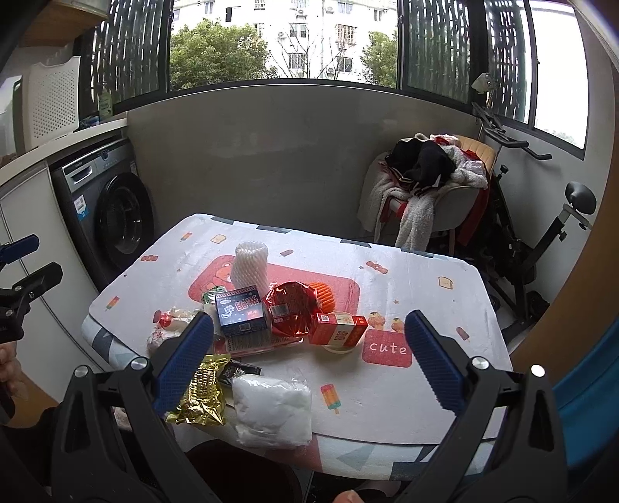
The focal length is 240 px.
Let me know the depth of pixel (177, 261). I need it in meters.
It's about 0.586m away.
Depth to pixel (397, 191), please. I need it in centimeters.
Roughly 112.5cm from the viewpoint.
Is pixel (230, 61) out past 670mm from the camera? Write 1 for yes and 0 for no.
1
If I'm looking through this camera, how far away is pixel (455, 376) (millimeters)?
The depth is 64mm.
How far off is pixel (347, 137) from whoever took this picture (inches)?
About 48.3in.
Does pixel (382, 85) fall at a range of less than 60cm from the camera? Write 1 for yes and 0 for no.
0
